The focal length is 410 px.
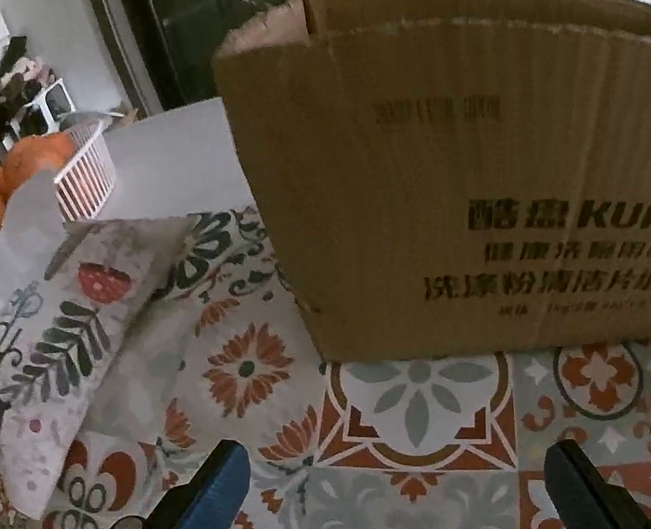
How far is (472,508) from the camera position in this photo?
13.6 centimetres

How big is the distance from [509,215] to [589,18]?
16.9 cm

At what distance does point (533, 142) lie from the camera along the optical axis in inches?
3.88

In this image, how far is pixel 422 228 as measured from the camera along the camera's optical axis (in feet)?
0.419

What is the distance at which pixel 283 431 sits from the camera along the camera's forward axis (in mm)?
182

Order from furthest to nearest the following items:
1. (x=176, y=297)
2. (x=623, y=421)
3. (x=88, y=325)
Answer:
(x=176, y=297), (x=88, y=325), (x=623, y=421)

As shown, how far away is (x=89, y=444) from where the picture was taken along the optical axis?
8.00 inches

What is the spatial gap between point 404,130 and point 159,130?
530 millimetres

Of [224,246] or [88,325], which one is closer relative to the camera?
[88,325]

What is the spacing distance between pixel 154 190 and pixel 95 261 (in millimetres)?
183

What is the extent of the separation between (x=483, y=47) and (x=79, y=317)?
0.793 feet

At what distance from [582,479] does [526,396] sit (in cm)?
9.9

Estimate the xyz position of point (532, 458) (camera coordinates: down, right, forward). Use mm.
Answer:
(82, 87, 142)

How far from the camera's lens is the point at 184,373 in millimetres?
222

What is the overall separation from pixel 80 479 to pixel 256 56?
239mm

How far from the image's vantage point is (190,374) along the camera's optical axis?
0.220m

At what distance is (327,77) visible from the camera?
96 millimetres

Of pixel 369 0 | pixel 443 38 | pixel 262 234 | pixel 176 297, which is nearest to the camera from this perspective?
pixel 443 38

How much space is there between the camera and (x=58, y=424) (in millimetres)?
185

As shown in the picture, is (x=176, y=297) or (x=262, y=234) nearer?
(x=176, y=297)

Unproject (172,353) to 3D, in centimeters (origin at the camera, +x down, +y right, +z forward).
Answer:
(5.1, -9.6, 23.4)

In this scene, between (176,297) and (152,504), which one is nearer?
(152,504)

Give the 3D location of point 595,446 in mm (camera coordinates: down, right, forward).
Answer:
(78, 118, 136)
